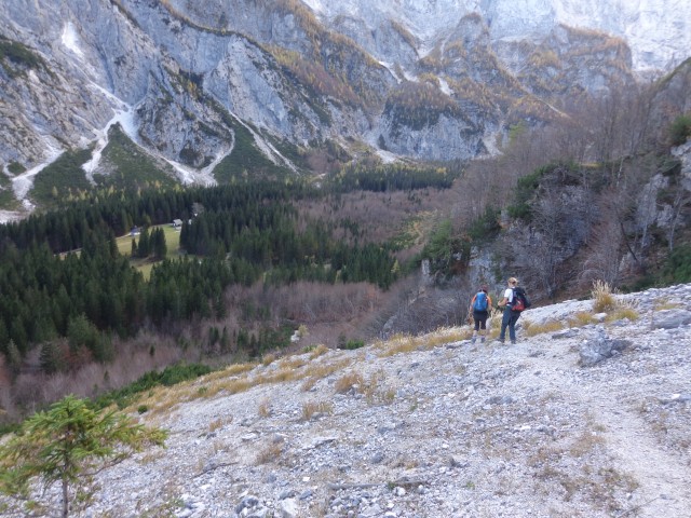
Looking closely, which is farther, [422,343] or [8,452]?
[422,343]

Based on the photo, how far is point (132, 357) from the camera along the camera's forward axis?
45.1m

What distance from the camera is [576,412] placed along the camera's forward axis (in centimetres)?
718

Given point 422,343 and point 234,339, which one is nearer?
point 422,343

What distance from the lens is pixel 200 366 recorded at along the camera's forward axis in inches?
1202

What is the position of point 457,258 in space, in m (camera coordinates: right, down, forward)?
(11.47, -0.06, 41.62)

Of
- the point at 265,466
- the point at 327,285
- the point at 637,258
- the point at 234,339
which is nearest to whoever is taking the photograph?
the point at 265,466

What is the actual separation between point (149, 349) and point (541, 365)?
47347 mm

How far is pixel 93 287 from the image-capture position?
171ft

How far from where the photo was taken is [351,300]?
62656 mm

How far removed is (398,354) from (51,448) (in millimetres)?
10489

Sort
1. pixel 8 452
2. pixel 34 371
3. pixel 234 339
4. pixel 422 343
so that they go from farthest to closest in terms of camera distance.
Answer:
pixel 234 339 → pixel 34 371 → pixel 422 343 → pixel 8 452

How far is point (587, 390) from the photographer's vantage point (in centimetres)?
793

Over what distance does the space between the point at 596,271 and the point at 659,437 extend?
73.4 ft

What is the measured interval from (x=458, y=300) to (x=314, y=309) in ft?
106

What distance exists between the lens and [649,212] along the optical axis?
1061 inches

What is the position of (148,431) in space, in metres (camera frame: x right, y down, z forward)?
(-3.64, 3.18, 7.48)

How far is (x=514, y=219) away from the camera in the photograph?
3609 centimetres

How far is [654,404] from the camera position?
22.4 ft

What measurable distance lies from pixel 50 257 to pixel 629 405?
7735 cm

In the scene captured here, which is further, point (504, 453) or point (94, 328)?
point (94, 328)

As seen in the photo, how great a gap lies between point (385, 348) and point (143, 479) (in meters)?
9.30

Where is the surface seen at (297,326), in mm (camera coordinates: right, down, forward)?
(-7055, 9909, 59531)
